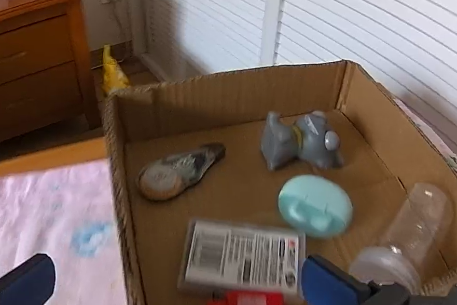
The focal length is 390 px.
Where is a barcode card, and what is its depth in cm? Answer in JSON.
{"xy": [243, 257], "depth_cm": 26.3}
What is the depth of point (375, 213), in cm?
29.8
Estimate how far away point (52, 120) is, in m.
1.17
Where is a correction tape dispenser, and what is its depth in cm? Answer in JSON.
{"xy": [179, 170], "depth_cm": 32.9}
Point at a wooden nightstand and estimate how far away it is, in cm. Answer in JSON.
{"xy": [7, 67], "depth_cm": 97.1}
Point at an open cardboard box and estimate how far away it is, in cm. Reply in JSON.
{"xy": [126, 212], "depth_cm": 25.2}
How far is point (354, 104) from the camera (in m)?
0.37
